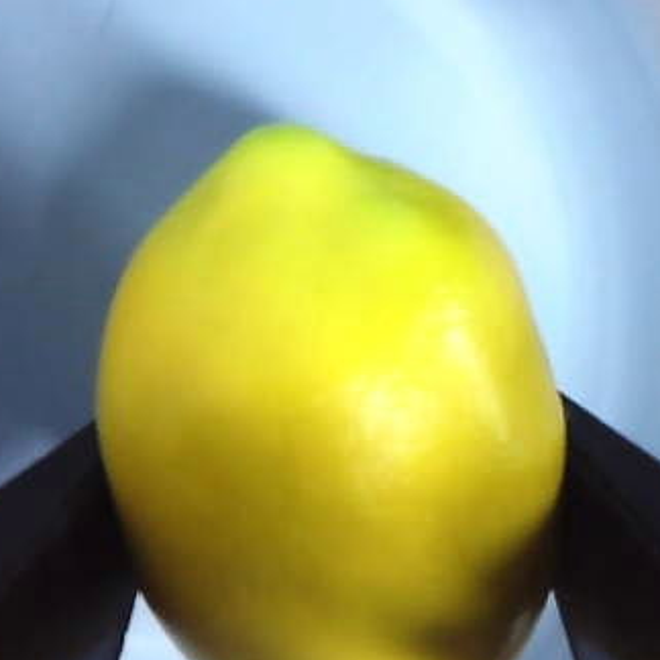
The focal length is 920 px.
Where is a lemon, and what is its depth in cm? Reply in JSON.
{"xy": [331, 410], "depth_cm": 8.9}
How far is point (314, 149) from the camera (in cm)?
11.0
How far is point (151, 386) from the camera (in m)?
0.096
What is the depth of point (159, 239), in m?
0.107
